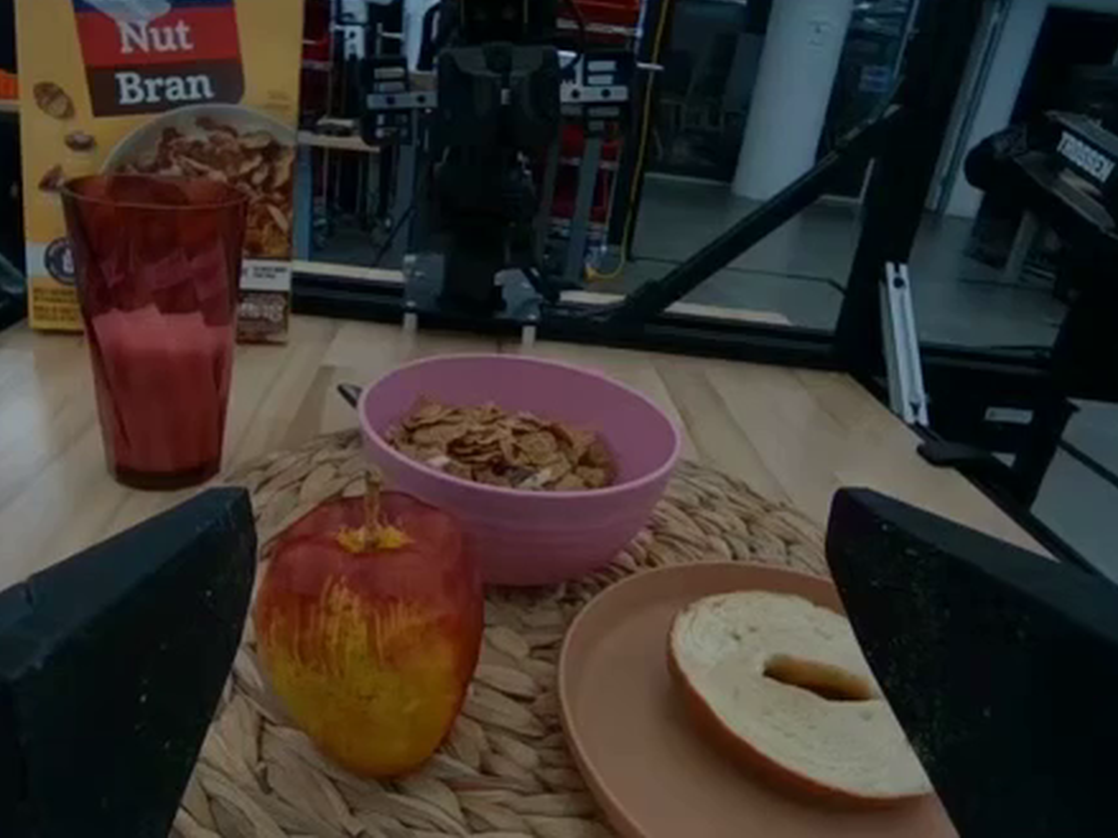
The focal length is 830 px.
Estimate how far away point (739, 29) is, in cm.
519.5
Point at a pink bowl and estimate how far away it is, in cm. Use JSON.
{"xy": [541, 533], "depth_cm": 33.2}
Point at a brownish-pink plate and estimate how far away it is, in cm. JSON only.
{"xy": [671, 788], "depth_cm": 28.6}
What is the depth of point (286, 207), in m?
0.649
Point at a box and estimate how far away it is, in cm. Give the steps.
Location: (161, 1)
Edge pixels: (24, 131), (296, 131)
Size in pixels = 296 - 24 = 272 px
True size ≈ 19.6 cm
Distance from the camera = focal length × true size / size in pixels = 830 × 19.6 / 272 = 59.8 cm
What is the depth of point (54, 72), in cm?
59.1
